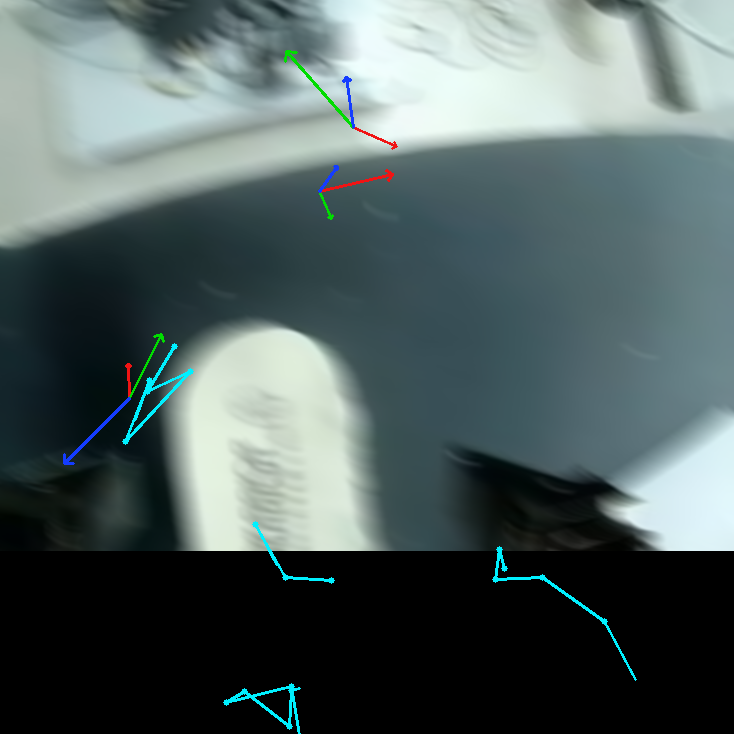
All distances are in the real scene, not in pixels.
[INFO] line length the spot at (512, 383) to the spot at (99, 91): 989 mm
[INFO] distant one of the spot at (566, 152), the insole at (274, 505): the spot at (566, 152)
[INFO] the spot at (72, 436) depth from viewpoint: 273 mm
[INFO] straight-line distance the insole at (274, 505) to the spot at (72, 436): 232 mm
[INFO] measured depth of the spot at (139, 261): 274 mm
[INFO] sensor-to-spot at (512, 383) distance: 351 mm
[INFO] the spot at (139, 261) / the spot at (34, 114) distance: 949 mm
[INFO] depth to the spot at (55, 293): 261 mm
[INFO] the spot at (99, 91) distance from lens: 812 mm
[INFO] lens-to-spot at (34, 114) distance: 829 mm
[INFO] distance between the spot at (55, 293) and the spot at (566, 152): 417 mm
